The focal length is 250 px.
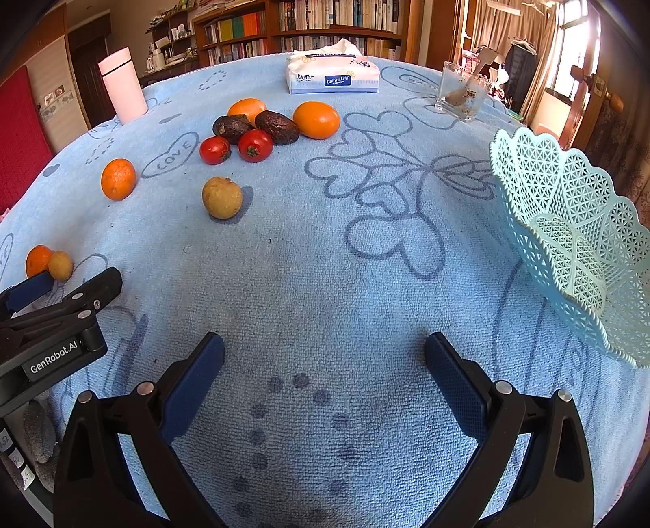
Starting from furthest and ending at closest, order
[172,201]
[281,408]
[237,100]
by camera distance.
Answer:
[237,100] > [172,201] > [281,408]

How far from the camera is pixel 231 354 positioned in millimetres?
106

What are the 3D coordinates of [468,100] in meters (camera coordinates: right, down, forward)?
(0.192, -0.217, 0.231)

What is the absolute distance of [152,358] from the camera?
0.330 ft

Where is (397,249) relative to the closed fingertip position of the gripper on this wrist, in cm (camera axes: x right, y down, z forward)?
(4.2, -4.6, 0.8)

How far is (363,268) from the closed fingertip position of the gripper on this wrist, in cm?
4.1

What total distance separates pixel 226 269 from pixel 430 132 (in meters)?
0.237

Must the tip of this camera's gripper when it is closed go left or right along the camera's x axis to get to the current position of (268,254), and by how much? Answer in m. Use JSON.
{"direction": "left", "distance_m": 0.031}

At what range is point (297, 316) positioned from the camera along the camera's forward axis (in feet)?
0.382

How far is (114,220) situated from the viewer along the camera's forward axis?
15.6 cm

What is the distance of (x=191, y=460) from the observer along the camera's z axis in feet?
0.239

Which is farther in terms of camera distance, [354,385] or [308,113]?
[308,113]

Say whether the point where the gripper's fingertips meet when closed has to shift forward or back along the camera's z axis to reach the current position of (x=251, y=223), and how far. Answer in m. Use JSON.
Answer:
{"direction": "forward", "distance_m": 0.021}

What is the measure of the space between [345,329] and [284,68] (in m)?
0.448

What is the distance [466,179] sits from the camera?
17.8cm

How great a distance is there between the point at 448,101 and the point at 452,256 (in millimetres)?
268

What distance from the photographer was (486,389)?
0.202ft

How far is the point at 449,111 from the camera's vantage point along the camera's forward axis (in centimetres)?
26.1

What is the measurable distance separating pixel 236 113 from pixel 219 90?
0.205 metres

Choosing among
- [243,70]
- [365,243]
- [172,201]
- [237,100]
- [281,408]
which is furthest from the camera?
[243,70]

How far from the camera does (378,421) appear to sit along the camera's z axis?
8.8 cm

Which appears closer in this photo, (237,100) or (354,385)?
(354,385)

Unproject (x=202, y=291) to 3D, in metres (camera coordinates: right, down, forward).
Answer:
(-0.064, 0.014, 0.123)

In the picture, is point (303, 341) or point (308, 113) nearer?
point (303, 341)

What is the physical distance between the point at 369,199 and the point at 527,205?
0.472ft

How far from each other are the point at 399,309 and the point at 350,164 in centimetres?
12.1

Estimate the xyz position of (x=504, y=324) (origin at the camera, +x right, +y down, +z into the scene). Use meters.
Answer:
(0.102, 0.033, 0.109)
